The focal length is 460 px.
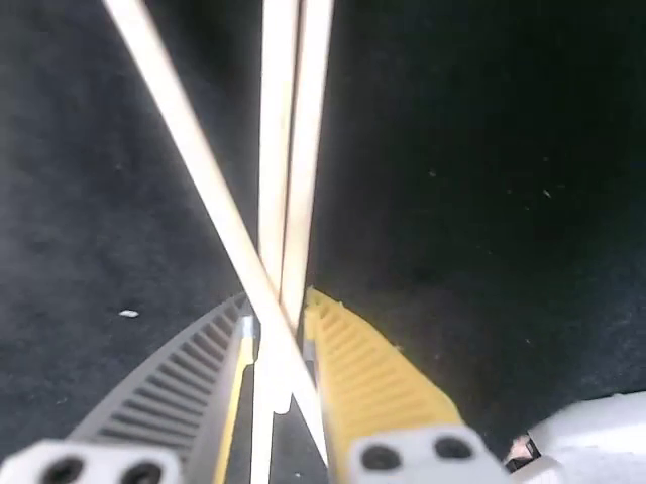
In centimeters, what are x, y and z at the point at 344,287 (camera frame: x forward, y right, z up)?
(14.9, 1.1, -1.7)

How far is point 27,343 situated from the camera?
0.156 m

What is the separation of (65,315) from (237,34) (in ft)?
0.344

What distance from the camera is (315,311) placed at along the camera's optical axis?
123mm

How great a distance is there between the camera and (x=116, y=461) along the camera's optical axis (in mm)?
69

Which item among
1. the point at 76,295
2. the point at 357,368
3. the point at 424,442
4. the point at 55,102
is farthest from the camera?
the point at 76,295

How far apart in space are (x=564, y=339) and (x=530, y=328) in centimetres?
1.5

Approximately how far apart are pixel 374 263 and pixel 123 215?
78 millimetres

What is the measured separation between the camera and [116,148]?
127 mm

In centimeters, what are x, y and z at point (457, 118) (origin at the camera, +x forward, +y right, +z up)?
(12.6, 4.0, 3.2)

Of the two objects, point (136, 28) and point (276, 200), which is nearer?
point (136, 28)

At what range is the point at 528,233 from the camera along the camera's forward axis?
142 millimetres

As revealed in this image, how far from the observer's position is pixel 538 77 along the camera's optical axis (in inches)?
4.78

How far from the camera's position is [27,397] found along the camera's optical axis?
16.7cm

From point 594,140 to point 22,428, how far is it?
21.8cm

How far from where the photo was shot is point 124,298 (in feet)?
0.487

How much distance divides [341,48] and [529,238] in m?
0.081

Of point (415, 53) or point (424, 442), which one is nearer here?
point (424, 442)

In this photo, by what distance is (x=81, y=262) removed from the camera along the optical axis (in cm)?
14.3

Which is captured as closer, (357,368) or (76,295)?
(357,368)

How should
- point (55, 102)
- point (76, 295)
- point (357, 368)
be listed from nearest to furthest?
point (357, 368)
point (55, 102)
point (76, 295)

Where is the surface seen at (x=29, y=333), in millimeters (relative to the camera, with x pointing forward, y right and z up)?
(154, -94, -33)

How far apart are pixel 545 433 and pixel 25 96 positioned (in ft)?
0.685
